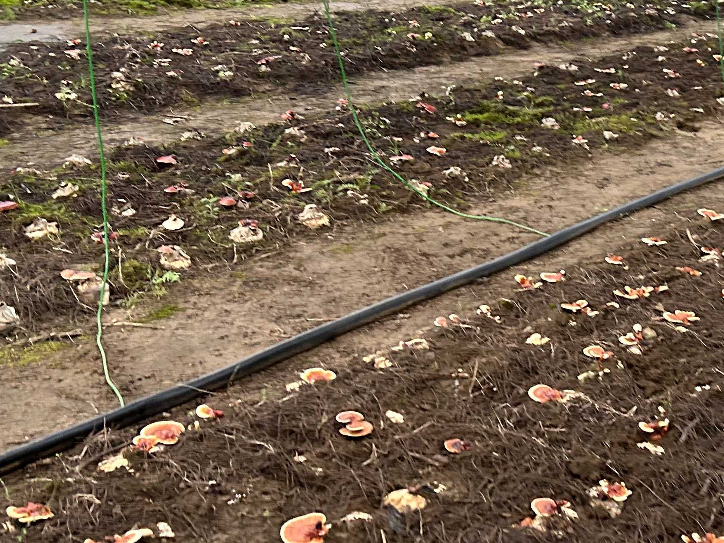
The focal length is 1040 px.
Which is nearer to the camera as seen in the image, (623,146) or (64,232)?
(64,232)

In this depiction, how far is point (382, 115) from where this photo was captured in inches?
311

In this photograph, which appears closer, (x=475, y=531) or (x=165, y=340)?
(x=475, y=531)

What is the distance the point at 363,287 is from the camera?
540 cm

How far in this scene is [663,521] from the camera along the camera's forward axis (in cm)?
331

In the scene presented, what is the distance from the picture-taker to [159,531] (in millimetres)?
3417

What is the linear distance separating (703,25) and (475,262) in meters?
7.42

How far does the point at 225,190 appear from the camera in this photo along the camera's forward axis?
6.54m

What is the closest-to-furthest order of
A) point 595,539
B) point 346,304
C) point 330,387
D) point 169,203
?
point 595,539
point 330,387
point 346,304
point 169,203

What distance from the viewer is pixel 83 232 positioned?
596 centimetres

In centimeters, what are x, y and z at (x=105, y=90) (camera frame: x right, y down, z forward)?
(-193, -139, 838)

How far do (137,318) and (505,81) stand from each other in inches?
192

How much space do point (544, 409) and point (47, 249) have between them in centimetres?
298

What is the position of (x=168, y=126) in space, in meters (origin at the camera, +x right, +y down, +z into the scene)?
(-1.38, -1.06, 7.90)

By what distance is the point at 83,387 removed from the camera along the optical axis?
4.54m

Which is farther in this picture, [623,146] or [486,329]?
[623,146]

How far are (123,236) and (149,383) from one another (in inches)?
61.6

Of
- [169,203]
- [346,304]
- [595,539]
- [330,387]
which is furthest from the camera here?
[169,203]

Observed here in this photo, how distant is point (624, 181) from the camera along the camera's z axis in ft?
22.8

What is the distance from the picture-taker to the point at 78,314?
16.9 feet

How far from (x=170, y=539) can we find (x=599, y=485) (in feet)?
4.61

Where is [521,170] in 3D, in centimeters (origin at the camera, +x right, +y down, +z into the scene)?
(110, -69, 705)

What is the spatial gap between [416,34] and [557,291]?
227 inches
